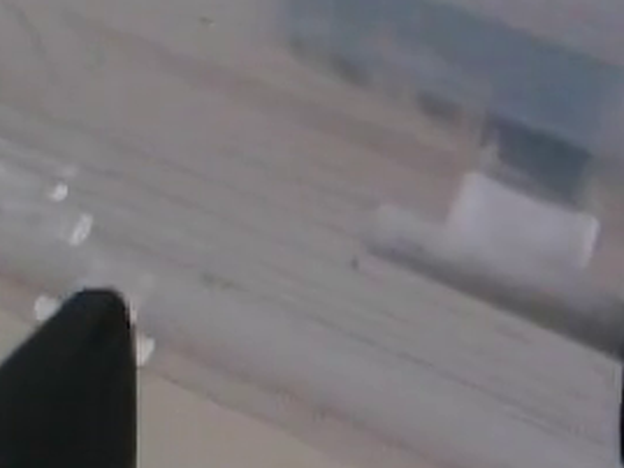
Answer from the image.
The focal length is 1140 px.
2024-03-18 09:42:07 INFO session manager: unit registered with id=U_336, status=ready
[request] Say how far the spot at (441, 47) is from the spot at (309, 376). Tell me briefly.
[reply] About 17 centimetres.
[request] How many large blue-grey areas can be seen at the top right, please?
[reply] Just one
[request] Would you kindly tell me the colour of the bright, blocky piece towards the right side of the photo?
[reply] The blocky piece is white.
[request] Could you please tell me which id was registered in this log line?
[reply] U_336
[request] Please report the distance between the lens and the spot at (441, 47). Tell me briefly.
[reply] Maybe 10 centimetres.
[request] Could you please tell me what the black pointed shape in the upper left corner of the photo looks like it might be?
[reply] The black pointed shape is actually in the lower left corner, and it looks like a gripper finger.
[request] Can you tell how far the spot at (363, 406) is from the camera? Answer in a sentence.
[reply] I'd say 28 centimetres.
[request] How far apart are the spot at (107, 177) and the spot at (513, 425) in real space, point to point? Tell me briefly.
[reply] 11 centimetres or so.
